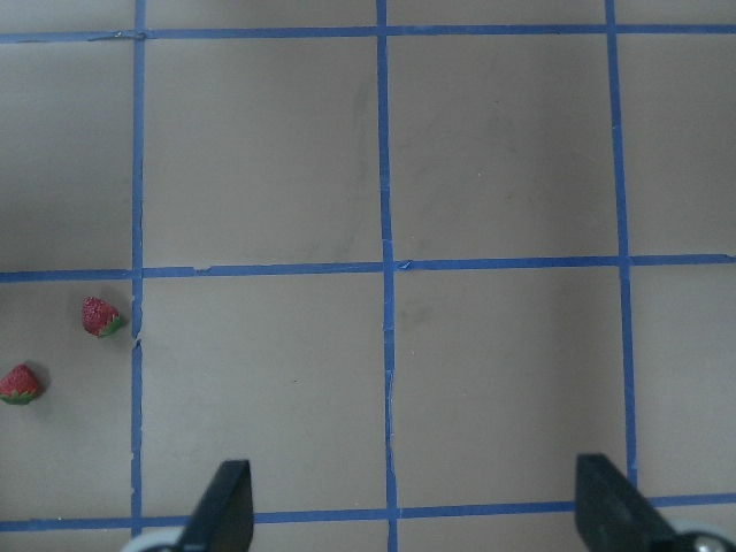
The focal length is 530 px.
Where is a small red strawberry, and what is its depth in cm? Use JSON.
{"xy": [18, 385], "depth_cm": 48.5}
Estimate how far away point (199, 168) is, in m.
0.526
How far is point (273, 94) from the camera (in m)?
0.532
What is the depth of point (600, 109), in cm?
54.1
